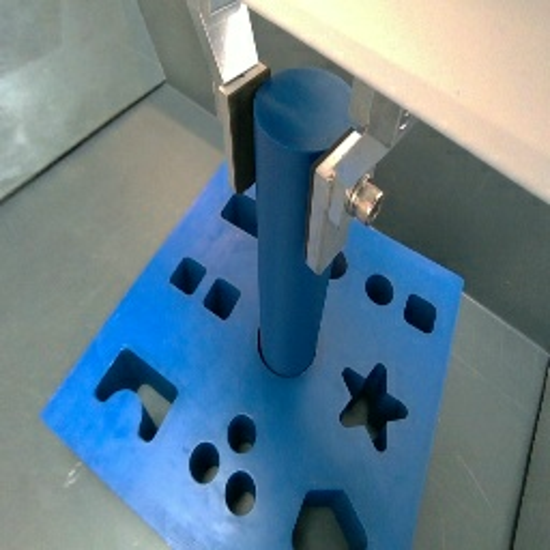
- What's the z-distance of the point at <278, 50> from the camera?
- 344 millimetres
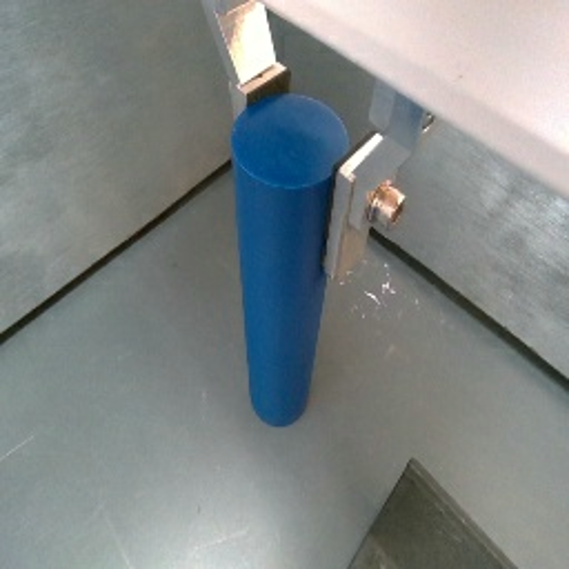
- What's the z-distance of the point at <330, 158> from the camera?
- 114 millimetres
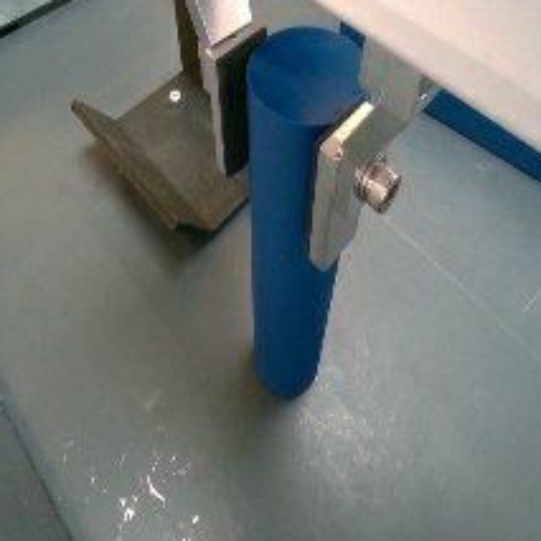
- What's the z-distance of the point at <242, 186> from the camera?
- 296 millimetres
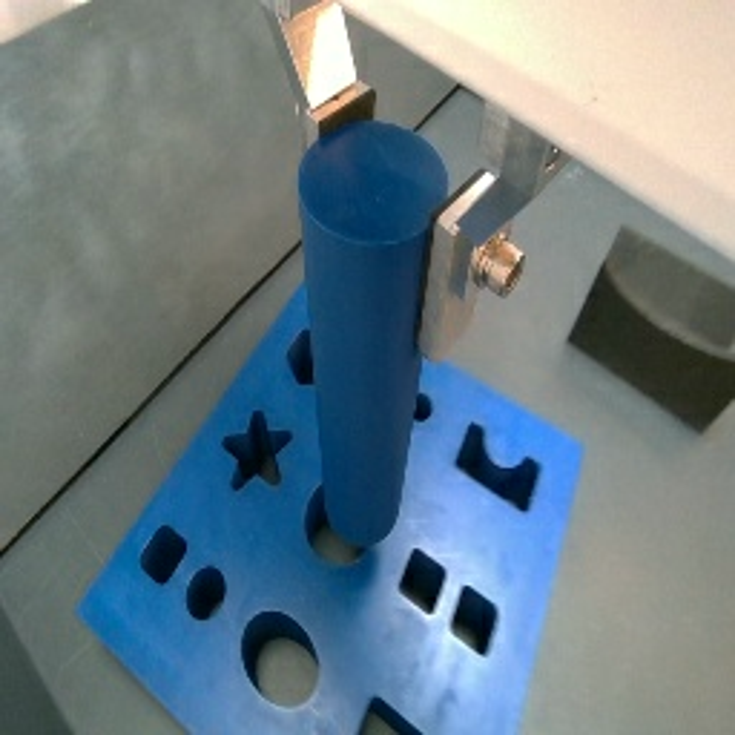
- What's the z-distance of the point at <420, 684> from the camera?
- 237 millimetres
